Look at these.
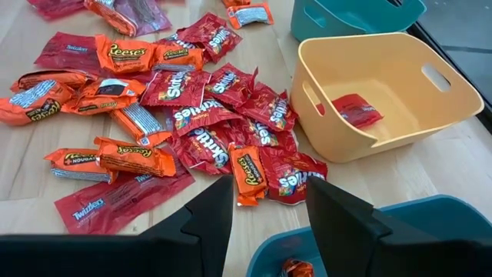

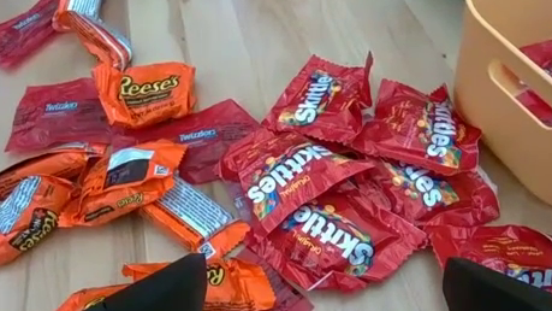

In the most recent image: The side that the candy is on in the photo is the right.
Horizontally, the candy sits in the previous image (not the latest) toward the left.
